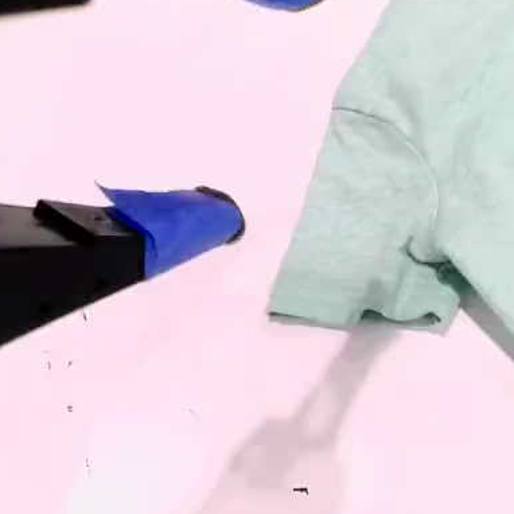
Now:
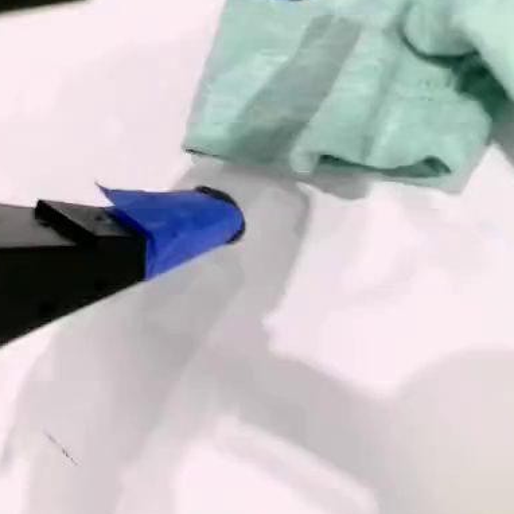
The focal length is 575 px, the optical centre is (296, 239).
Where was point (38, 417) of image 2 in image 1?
[154, 393]
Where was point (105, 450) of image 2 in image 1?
[210, 406]
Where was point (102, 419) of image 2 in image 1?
[209, 386]
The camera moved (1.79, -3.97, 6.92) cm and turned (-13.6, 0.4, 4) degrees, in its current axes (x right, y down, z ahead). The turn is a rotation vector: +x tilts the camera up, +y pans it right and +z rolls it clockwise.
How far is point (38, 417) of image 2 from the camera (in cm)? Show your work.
Match in image 1: (154, 393)
Lens distortion: too large to triangulate
Depth ≈ 16.2 cm
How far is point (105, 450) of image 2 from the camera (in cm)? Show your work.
Match in image 1: (210, 406)
Lens distortion: too large to triangulate
Depth ≈ 14.2 cm
